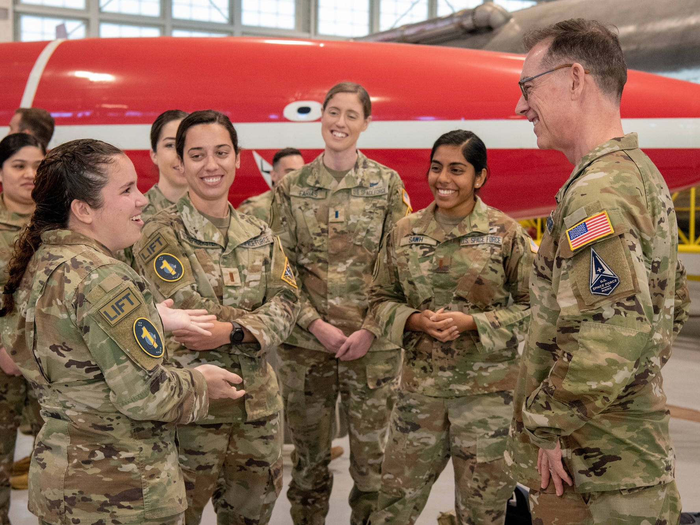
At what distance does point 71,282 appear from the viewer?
1.53m

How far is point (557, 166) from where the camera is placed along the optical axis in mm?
5030

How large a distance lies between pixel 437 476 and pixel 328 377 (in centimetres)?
67

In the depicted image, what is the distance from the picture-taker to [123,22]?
16.9 m

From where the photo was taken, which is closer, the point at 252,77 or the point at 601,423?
the point at 601,423

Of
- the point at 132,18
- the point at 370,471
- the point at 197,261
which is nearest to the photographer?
the point at 197,261

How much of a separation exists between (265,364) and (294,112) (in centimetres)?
288

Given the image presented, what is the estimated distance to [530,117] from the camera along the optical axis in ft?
5.59

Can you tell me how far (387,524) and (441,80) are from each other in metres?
3.52

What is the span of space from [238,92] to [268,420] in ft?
10.5

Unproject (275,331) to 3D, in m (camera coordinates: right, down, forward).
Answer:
(-0.25, 0.23, 2.26)

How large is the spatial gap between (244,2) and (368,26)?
3614 millimetres

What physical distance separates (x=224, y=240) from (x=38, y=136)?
7.13 ft

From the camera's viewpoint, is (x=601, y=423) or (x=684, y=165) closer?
(x=601, y=423)

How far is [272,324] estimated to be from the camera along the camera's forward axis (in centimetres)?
226

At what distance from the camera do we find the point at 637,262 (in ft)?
4.65

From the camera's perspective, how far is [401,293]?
267cm

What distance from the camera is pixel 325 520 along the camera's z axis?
3141 mm

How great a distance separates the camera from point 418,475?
94.3 inches

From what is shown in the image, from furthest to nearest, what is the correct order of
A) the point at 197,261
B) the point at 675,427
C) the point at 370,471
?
the point at 675,427 > the point at 370,471 > the point at 197,261

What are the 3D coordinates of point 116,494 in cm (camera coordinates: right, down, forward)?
(-55, 55, 159)

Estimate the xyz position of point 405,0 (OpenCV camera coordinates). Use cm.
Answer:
(161, -767, 1978)

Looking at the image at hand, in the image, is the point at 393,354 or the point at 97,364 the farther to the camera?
the point at 393,354
